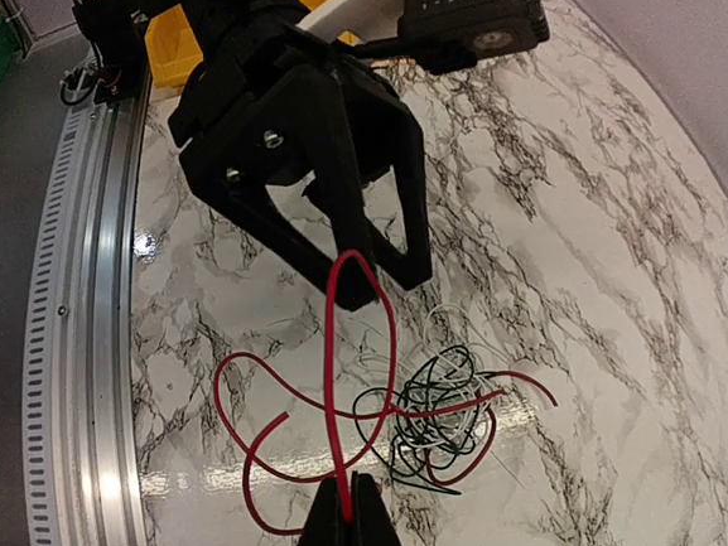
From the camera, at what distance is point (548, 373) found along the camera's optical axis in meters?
0.332

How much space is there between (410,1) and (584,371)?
0.316m

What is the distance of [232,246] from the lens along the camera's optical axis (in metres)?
0.380

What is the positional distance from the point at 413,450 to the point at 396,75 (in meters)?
0.416

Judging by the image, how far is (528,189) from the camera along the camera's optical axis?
1.364 feet

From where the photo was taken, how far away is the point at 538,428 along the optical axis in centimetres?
31.2

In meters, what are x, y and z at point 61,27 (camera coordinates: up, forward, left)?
(0.475, 0.598, 0.573)

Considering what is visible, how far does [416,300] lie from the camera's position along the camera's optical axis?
359 millimetres

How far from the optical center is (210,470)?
11.54 inches

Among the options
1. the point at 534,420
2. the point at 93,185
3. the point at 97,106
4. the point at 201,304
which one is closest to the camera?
the point at 534,420

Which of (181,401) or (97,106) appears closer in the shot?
(181,401)

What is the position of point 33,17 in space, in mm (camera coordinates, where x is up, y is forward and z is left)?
(484, 549, 612)

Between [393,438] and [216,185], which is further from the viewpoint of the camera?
[393,438]

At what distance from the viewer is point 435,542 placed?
0.273 m

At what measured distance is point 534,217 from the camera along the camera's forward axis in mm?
400

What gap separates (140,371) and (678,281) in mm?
520

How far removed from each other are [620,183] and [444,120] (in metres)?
0.212

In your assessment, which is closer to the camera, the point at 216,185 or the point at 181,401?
the point at 216,185

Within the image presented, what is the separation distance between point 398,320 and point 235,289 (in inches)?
5.50

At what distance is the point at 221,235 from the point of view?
0.385 meters

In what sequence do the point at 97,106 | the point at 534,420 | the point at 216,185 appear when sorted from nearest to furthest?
the point at 216,185 → the point at 534,420 → the point at 97,106

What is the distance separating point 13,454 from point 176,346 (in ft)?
0.664

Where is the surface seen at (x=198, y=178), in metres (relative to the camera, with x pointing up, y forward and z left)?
(0.035, 0.150, 0.060)
